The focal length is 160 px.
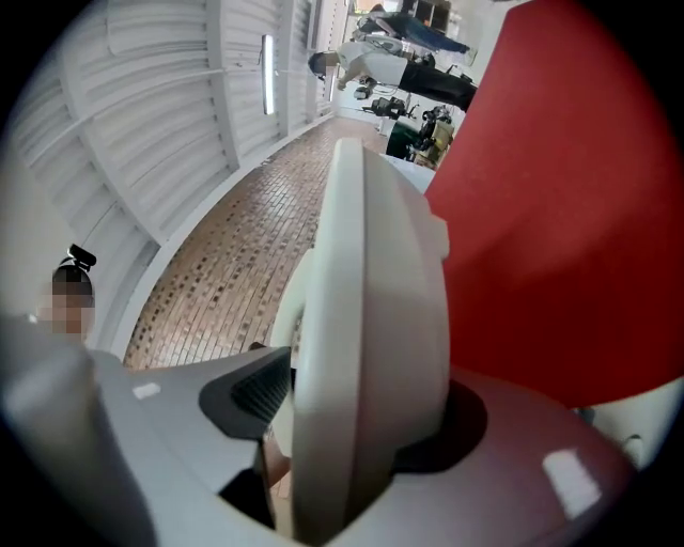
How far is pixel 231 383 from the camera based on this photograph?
4.1 centimetres

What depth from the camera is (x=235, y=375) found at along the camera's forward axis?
0.045 meters

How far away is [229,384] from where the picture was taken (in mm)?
40

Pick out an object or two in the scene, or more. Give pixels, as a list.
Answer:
- red table (555,203)
- telephone (374,311)
